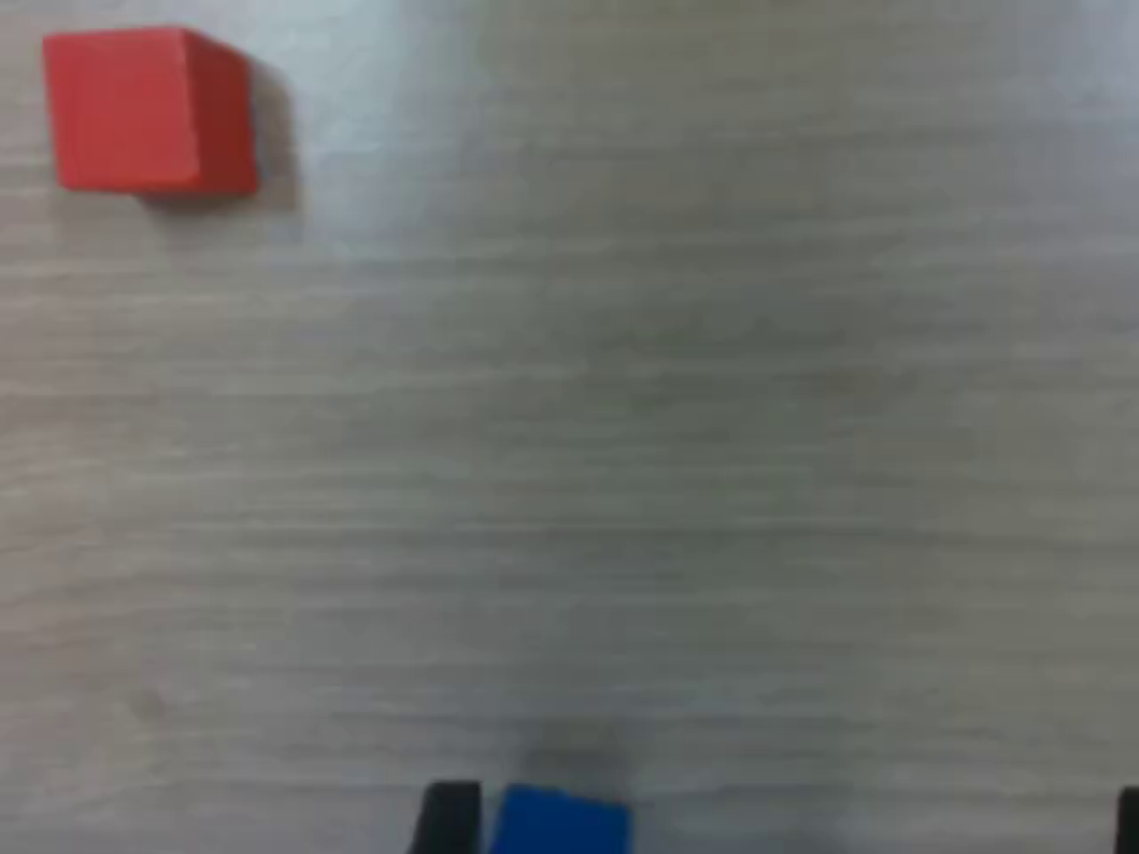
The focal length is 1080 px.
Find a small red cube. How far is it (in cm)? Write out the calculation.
Position in the image: (152, 114)
Opposite edges: (51, 120), (250, 107)
Apparent size = sqrt((250 - 51)^2 + (120 - 107)^2) = 199 px
Actual size: about 3.4 cm
Depth = focal length * actual size / apparent size = 1080 * 3.4 / 199 = 18.5 cm
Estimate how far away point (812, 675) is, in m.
0.209
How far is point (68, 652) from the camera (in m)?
0.227
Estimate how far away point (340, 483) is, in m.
0.214
